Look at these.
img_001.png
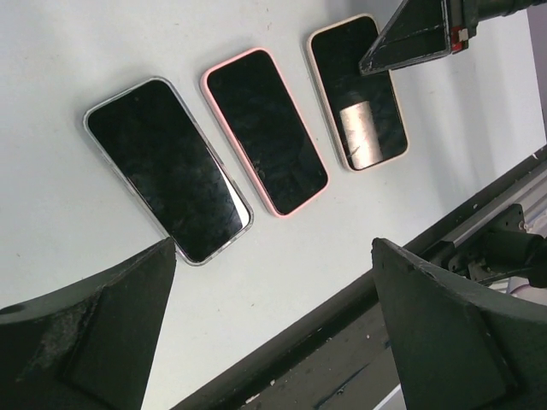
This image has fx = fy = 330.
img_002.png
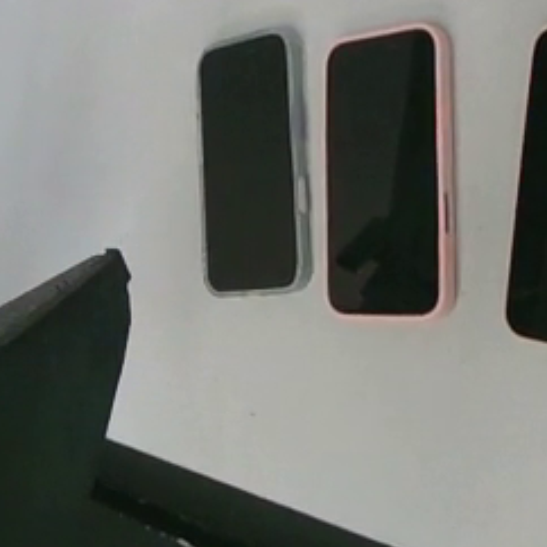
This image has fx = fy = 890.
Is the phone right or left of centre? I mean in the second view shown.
right
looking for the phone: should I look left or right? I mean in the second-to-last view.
left
